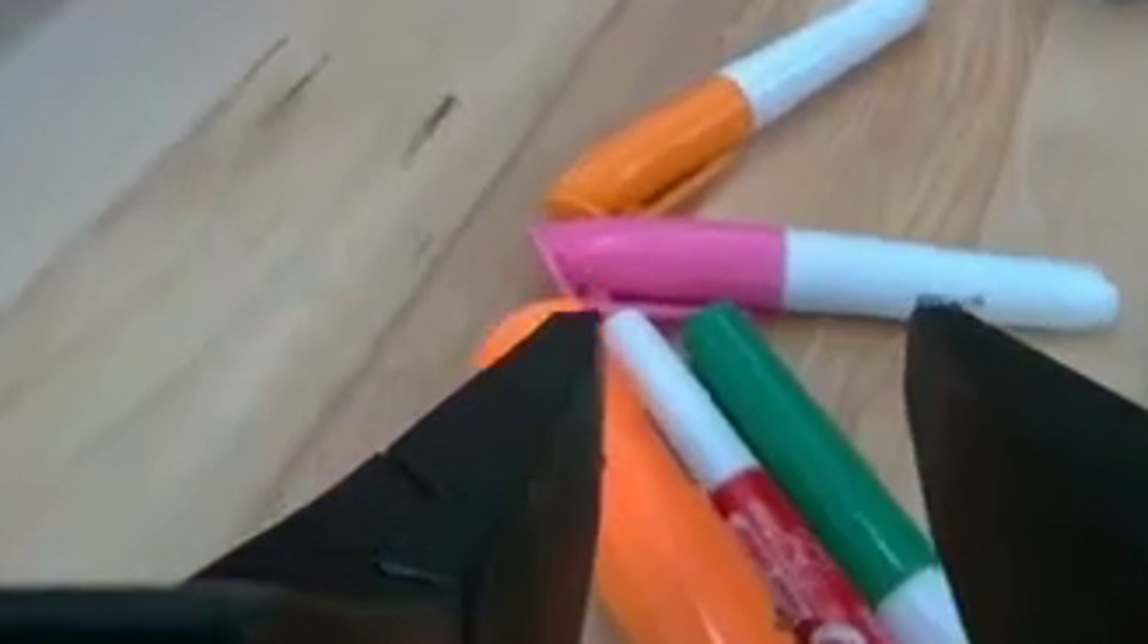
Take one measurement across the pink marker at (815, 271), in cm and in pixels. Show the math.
Physical span ~ 8.3 cm
Edges: (546, 264), (1106, 280)
Span in the image = sqrt((1106 - 546)**2 + (280 - 264)**2) = 560 px
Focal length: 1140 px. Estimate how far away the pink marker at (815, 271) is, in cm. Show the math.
Distance = focal length * physical span / span in the image = 1140 * 8.3 / 560 = 16.9 cm
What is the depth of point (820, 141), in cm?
19.9
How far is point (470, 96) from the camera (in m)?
0.20
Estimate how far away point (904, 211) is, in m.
0.19
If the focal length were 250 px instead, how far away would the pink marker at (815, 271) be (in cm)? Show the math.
Distance = focal length * physical span / span in the image = 250 * 8.3 / 560 = 3.7 cm
